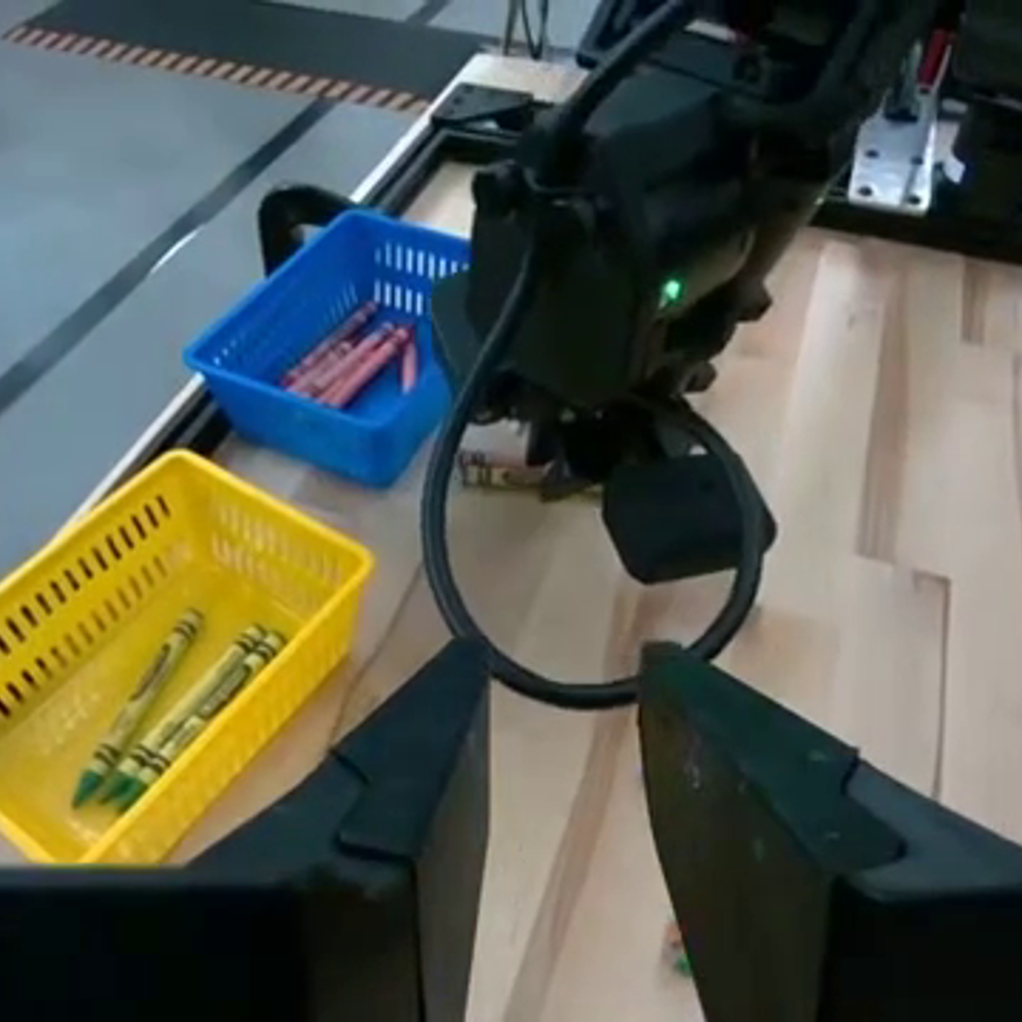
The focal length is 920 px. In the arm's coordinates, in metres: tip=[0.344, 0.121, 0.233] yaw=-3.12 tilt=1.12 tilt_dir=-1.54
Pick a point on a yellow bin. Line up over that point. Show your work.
Yellow bin: at (1, 699)
Where the gripper would land: below the image
Error right in the image ≈ -0.202 m
Error up in the image ≈ 0.135 m
Image right, in the arm's axes = (cos(yaw), sin(yaw)) = (cos(-3.12), sin(-3.12)) = (-1.000, -0.022)
Image up, in the arm's axes = (-sin(yaw), cos(yaw)) = (0.022, -1.000)
Move = error right * image right + error up * image up = -0.202 * (-1.000, -0.022) + 0.135 * (0.022, -1.000) = (0.205, -0.131) m
Target = tip + move = (0.344, 0.121) + (0.205, -0.131) = (0.549, -0.010) m
Distance to move = sqrt(0.205^2 + (-0.131)^2) = 0.243 m
Lined up already (within 0.02 m)? 0.243 >= 0.02, so no
